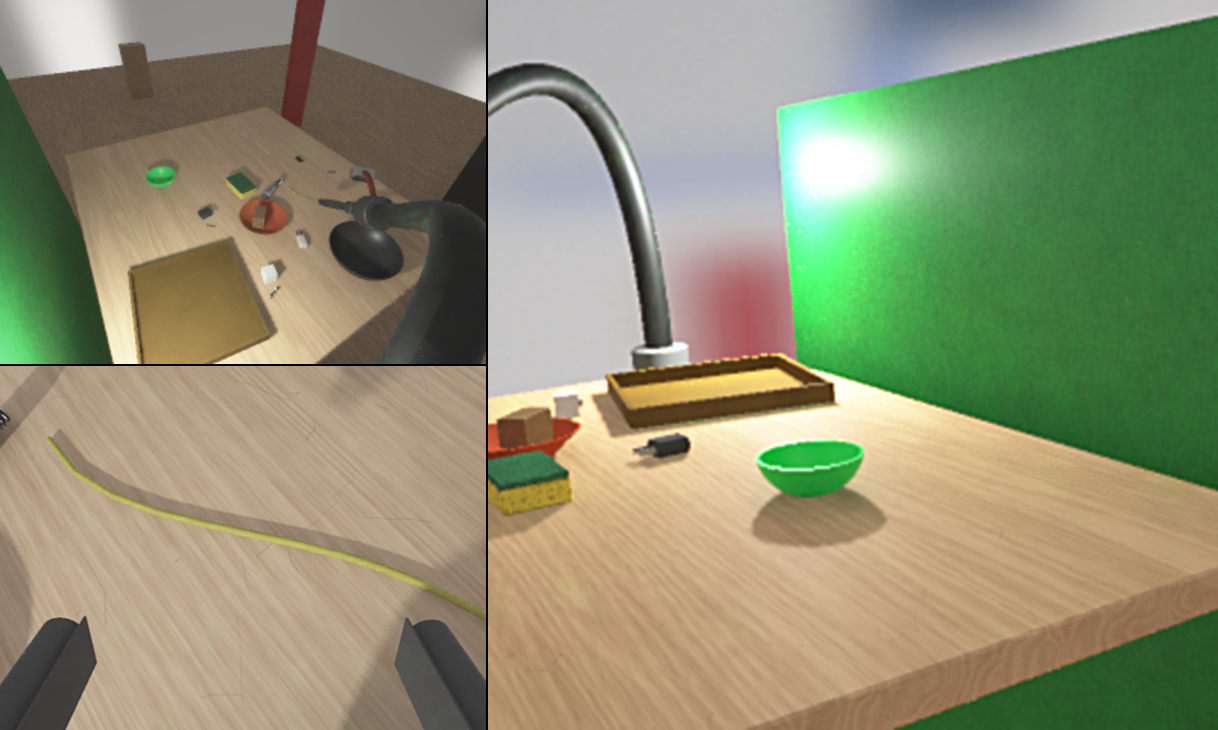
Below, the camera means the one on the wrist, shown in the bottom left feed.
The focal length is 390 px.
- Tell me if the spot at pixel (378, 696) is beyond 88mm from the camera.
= yep
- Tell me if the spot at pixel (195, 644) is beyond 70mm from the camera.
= yep
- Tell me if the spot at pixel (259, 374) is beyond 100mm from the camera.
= yep
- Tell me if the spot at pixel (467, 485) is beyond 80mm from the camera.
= yep
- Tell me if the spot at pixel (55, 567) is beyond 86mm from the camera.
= yep
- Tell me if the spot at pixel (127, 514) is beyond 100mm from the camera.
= yep
